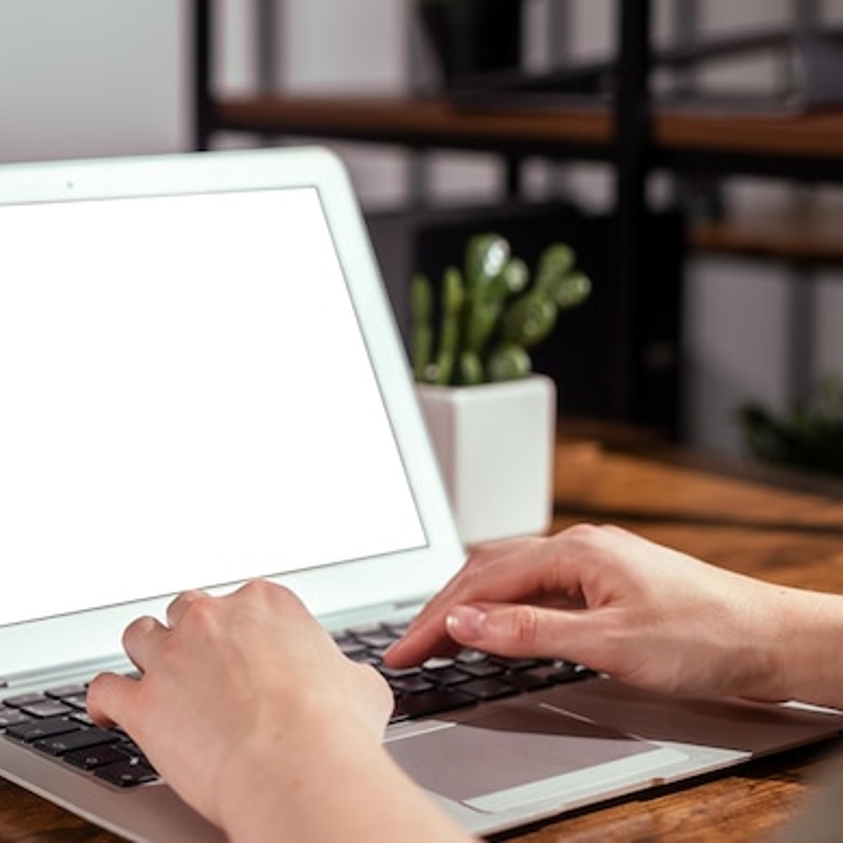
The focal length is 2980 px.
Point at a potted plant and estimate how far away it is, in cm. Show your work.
Position in the image: (491, 381)
Endpoints: (489, 539), (493, 234)
Span in pixels = sqrt((493 - 489)^2 + (539 - 234)^2) = 305 px
Actual span ≈ 16.7 cm
Distance = focal length * actual span / span in pixels = 2980 * 16.7 / 305 = 163.2 cm
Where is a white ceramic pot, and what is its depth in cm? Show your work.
Position in the image: (493, 455)
Endpoints: (483, 385), (509, 537)
Span in pixels = sqrt((509 - 483)^2 + (537 - 385)^2) = 154 px
Actual span ≈ 8.3 cm
Distance = focal length * actual span / span in pixels = 2980 * 8.3 / 154 = 160.6 cm
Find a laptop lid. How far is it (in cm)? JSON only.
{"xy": [94, 403], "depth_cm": 136.9}
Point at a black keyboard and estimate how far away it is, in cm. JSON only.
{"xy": [362, 643], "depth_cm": 132.7}
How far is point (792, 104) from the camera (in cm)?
203.6
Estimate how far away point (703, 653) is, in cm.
123.3
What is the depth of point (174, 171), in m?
1.438
